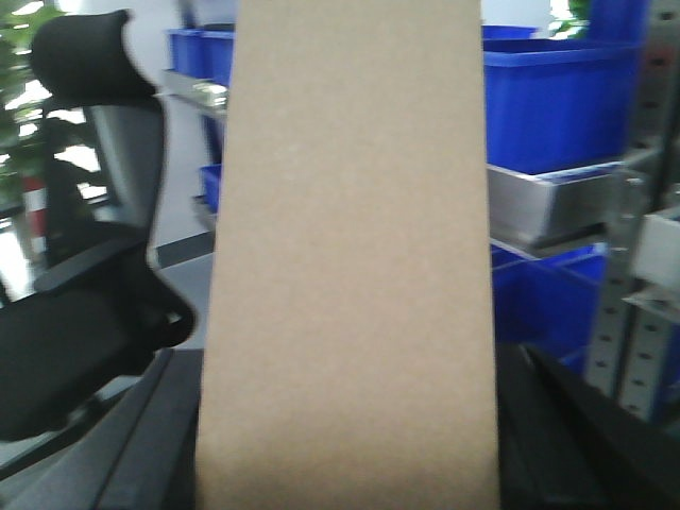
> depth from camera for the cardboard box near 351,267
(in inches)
3.3 in
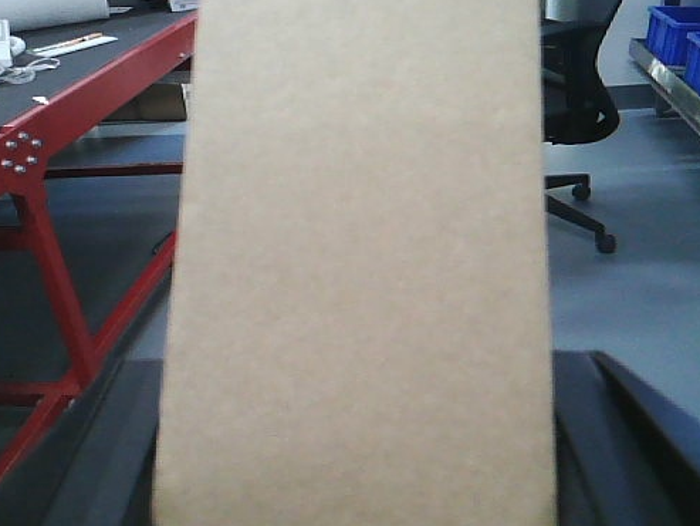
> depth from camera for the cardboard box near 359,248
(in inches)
3.4 in
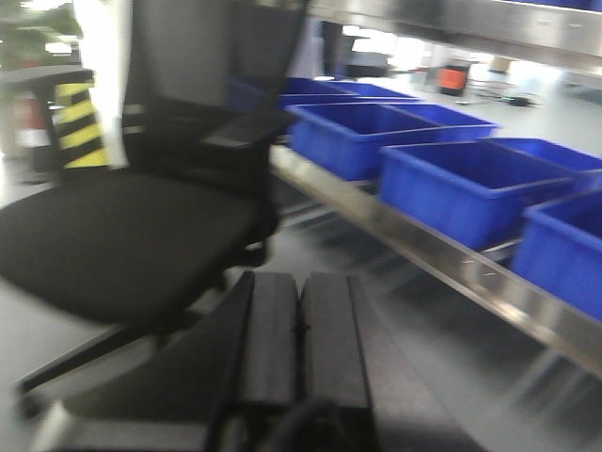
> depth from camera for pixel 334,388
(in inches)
3.1 in
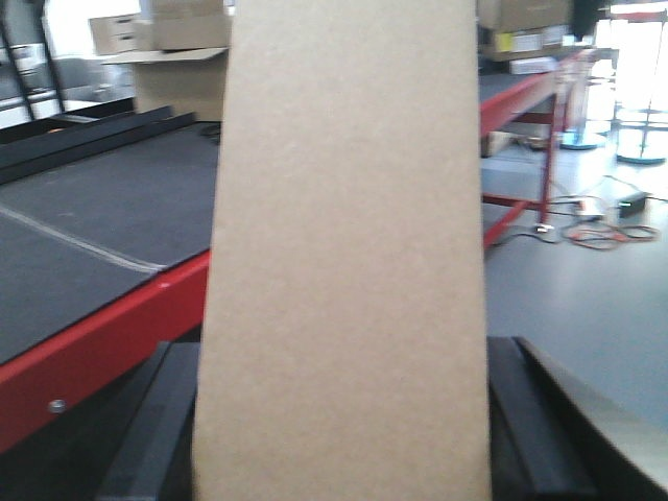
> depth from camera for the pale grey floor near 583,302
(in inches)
81.4 in
